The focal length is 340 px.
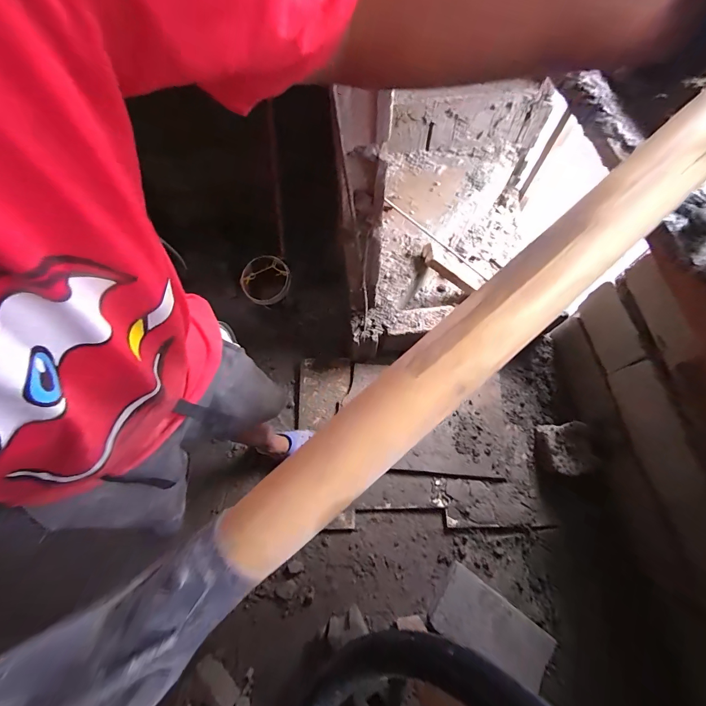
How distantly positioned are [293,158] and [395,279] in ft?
2.29

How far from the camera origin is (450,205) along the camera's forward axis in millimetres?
1391

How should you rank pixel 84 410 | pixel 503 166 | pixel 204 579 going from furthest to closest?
pixel 503 166 > pixel 84 410 > pixel 204 579

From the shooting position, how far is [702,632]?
2.884 feet

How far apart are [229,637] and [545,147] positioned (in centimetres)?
223.5

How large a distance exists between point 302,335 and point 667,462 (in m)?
1.33

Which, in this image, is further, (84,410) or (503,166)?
(503,166)

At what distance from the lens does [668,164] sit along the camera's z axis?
0.16 metres

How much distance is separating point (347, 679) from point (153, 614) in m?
1.06

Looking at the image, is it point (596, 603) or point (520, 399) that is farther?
point (520, 399)

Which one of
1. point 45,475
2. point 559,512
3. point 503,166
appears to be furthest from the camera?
point 503,166

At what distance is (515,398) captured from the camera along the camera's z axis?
1334 mm

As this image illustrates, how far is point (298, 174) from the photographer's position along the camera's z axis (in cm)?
144.3

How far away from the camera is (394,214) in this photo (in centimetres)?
134.6

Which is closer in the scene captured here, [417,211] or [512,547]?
[512,547]

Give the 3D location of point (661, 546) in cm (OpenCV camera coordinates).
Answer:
(90.9, 56.7, 101.1)

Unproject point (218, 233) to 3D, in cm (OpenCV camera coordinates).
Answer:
(-61.2, -54.7, 153.1)

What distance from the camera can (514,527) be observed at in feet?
3.86

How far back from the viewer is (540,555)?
1135 millimetres

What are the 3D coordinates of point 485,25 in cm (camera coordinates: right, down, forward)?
(9.0, -22.3, 22.4)

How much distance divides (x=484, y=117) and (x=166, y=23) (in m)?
1.56

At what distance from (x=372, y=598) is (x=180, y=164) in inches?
70.29

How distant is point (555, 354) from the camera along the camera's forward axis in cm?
135.5
